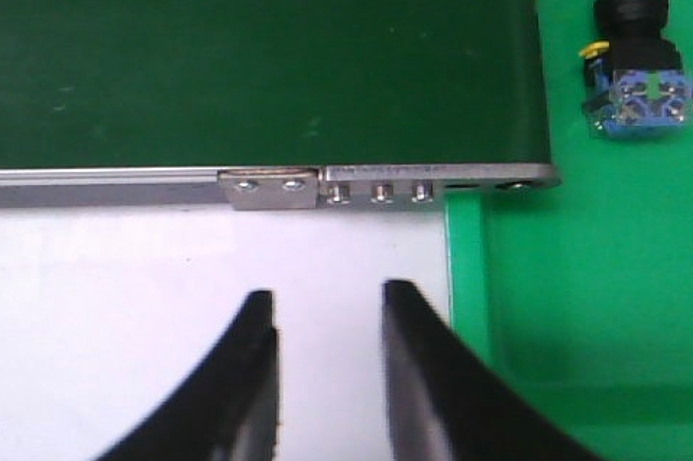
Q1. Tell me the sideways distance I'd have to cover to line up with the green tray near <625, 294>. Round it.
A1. Right by 12 cm

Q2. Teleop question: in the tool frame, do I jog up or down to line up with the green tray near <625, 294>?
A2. Down

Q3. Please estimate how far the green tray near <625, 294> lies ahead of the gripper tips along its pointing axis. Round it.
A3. 16 cm

